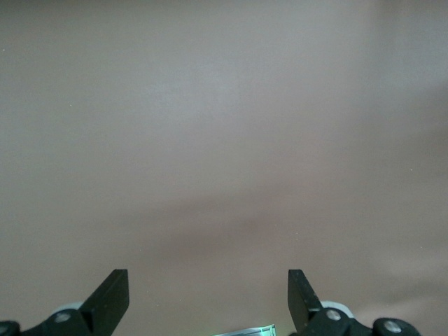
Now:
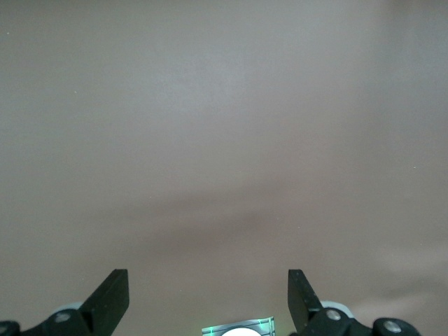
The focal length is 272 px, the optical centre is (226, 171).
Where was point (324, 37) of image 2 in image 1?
[315, 43]
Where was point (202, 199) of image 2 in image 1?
[199, 208]
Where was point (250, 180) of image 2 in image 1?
[247, 187]
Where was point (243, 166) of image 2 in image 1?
[239, 173]
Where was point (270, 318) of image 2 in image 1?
[271, 326]
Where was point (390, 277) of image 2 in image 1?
[391, 280]
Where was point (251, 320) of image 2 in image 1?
[252, 329]
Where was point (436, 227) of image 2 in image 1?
[436, 229]
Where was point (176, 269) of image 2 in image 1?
[175, 278]
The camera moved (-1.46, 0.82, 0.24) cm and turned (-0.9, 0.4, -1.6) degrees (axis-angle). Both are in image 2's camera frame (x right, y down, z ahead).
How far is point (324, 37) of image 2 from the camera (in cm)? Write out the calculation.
Match in image 1: (315, 43)
Lens distortion: small
Without the rotation = (315, 43) rotated by (0.9, -0.4, 1.6) degrees = (317, 41)
Parallax in x = 317 - 324 = -7 px, too small to triangulate
Depth by eye ~ 62.5 cm
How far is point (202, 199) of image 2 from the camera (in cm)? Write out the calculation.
Match in image 1: (199, 208)
Lens distortion: small
Without the rotation = (199, 208) rotated by (0.9, -0.4, 1.6) degrees = (196, 203)
Parallax in x = 196 - 202 = -6 px, too small to triangulate
Depth by eye ~ 66.4 cm
